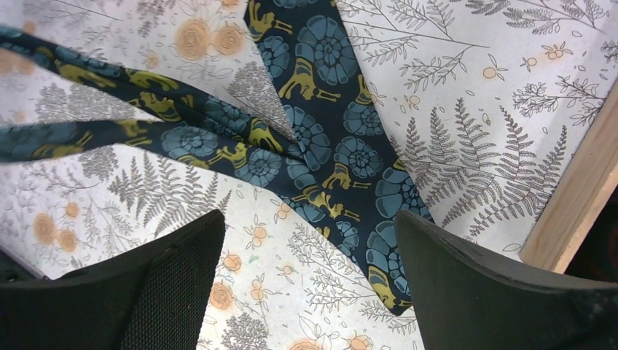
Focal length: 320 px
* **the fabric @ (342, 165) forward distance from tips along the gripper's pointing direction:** 0.086 metres.
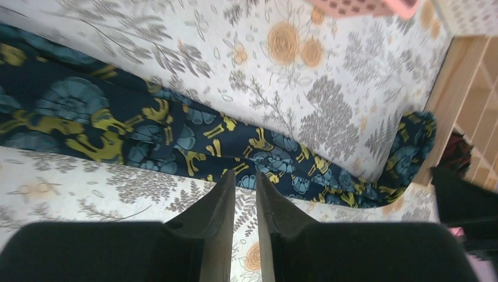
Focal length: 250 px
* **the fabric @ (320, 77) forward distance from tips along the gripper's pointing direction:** 0.161 metres.
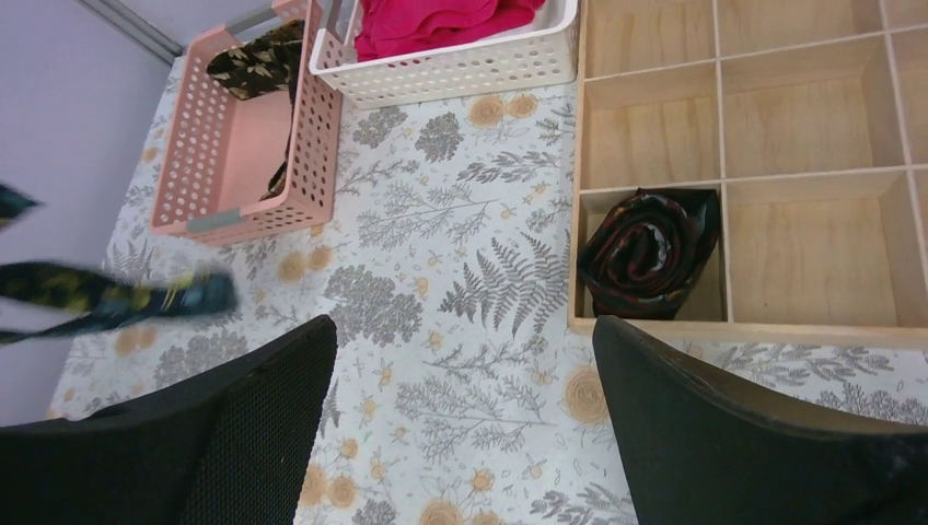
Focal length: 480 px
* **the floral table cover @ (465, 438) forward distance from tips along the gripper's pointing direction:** 0.072 metres.
